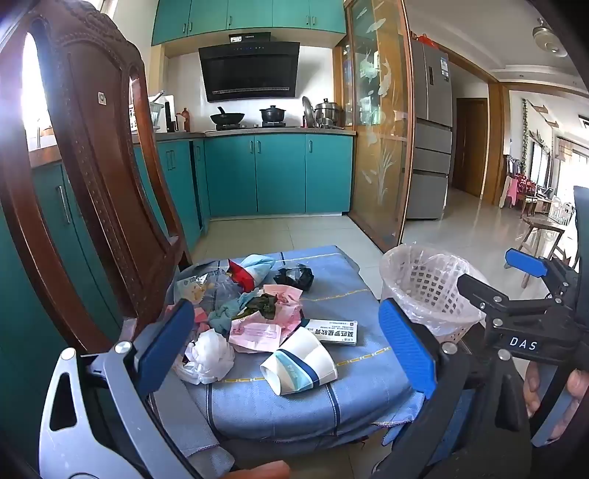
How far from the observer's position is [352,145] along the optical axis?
1.785 meters

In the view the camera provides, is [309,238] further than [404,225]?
Yes

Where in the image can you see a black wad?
(295, 276)

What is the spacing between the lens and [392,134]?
1195 millimetres

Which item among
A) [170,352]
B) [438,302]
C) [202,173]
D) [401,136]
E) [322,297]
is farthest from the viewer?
[202,173]

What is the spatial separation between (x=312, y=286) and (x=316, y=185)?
5.142 ft

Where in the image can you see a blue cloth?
(295, 398)

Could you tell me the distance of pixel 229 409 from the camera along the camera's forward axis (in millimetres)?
220

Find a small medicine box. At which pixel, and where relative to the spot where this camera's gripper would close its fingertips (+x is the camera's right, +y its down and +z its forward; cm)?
(333, 332), offset (7.3, 10.9, 18.5)

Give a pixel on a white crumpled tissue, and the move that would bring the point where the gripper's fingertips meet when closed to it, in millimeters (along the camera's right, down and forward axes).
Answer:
(208,356), offset (-98, 116, 117)

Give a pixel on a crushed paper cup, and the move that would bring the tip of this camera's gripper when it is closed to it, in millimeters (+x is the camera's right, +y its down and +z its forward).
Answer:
(300,367), offset (19, 128, 119)

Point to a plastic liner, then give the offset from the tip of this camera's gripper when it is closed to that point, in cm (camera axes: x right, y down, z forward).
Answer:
(427, 291), offset (38.1, 11.1, 37.8)

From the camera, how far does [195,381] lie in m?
0.240

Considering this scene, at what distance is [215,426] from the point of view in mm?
200

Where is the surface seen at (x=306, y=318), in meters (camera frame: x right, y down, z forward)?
(0.035, 0.141, 0.375)

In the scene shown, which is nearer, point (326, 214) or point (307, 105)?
point (307, 105)

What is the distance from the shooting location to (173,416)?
182mm

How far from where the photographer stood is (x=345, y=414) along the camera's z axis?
220 millimetres

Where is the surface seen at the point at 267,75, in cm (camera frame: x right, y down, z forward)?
(-17.8, -152.4, 172.8)

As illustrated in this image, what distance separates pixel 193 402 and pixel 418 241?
1.838 m

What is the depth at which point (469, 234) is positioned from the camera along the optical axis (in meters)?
1.727

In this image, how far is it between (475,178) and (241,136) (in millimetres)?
4224

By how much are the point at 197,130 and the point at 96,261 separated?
1989mm
